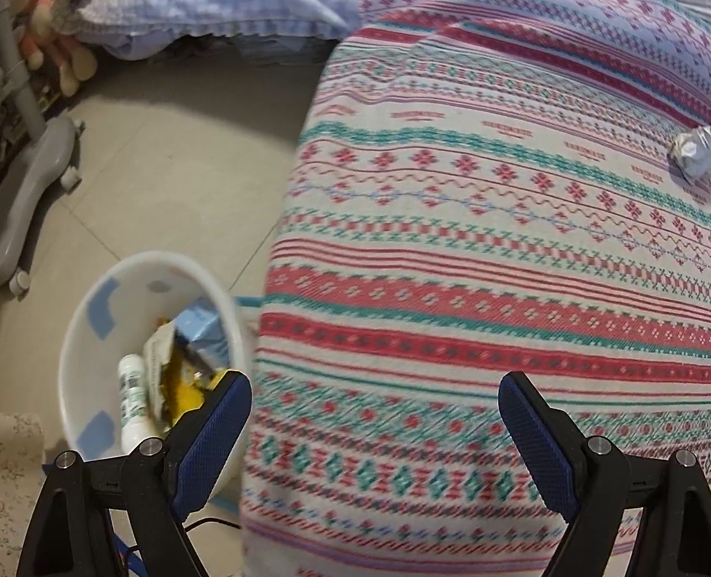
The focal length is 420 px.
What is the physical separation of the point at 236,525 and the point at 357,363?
434 mm

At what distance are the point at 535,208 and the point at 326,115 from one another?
0.167m

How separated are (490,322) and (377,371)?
0.064 metres

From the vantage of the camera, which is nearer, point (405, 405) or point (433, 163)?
point (405, 405)

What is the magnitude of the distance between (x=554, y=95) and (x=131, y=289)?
401 mm

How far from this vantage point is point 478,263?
18.1cm

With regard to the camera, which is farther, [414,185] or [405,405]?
[414,185]

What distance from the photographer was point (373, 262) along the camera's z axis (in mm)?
191

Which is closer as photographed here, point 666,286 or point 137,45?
point 666,286

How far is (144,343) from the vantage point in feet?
0.930

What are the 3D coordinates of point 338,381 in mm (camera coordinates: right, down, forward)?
(-9, 47, 171)

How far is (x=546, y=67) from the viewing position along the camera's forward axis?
0.251 metres

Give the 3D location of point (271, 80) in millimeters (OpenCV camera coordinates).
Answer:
(-218, -518, 730)

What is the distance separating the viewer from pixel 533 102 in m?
0.231

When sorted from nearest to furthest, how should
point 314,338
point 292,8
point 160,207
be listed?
1. point 314,338
2. point 292,8
3. point 160,207

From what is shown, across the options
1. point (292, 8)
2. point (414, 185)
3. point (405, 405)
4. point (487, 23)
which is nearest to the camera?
point (405, 405)

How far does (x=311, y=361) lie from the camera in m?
0.176

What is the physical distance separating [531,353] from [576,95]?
0.256 m

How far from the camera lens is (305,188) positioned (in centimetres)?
21.7

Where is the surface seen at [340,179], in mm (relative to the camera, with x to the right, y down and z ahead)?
(-10, -72, 219)

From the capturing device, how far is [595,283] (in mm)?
172

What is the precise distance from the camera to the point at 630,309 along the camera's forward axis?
164mm

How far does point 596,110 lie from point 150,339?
17.89 inches
